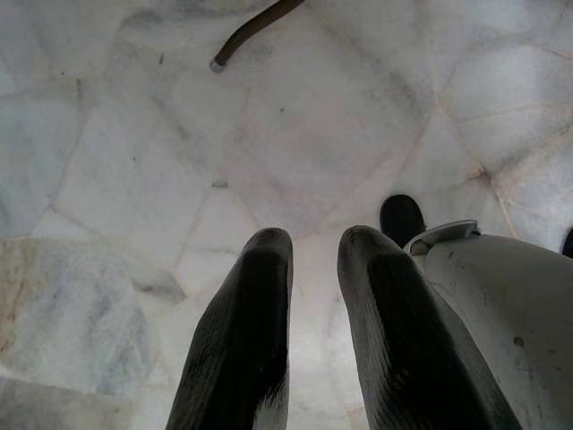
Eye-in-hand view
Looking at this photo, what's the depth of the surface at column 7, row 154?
The camera depth at the surface at column 7, row 154 is 0.866 metres.

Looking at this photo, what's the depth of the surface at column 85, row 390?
The camera depth at the surface at column 85, row 390 is 0.820 metres.

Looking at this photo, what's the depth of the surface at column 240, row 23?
The camera depth at the surface at column 240, row 23 is 0.710 metres.

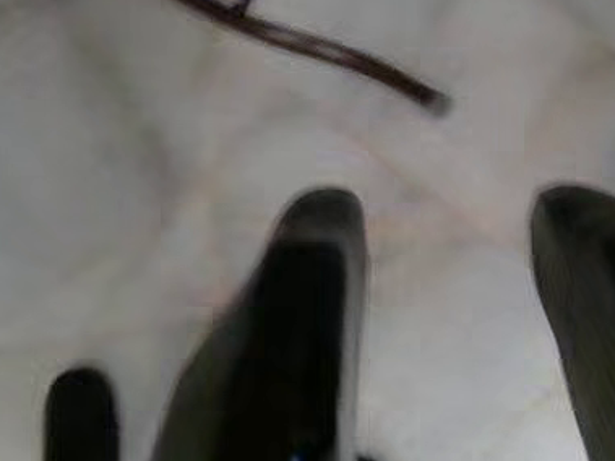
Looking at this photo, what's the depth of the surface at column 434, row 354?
The camera depth at the surface at column 434, row 354 is 0.650 metres.

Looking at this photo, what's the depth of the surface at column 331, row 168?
The camera depth at the surface at column 331, row 168 is 0.708 metres.

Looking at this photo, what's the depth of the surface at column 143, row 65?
The camera depth at the surface at column 143, row 65 is 0.801 metres.

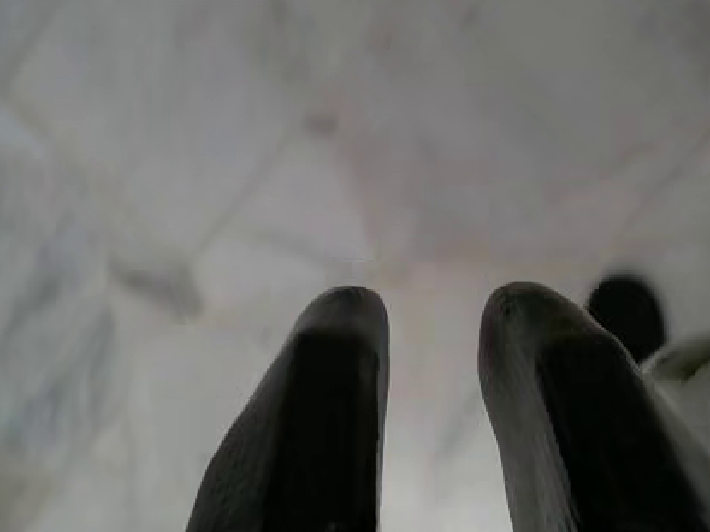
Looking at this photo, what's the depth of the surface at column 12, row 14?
The camera depth at the surface at column 12, row 14 is 0.871 metres.

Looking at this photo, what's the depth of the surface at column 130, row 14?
The camera depth at the surface at column 130, row 14 is 0.836 metres.

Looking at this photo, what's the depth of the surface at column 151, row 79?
The camera depth at the surface at column 151, row 79 is 0.825 metres.

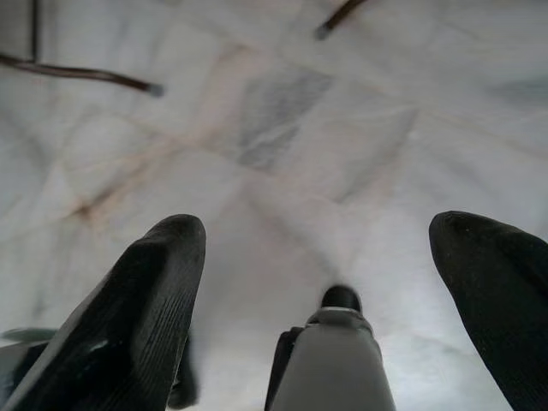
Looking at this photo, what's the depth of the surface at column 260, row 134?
The camera depth at the surface at column 260, row 134 is 0.726 metres.

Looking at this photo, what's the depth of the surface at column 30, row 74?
The camera depth at the surface at column 30, row 74 is 0.873 metres.

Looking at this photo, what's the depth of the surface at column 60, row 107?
The camera depth at the surface at column 60, row 107 is 0.849 metres.

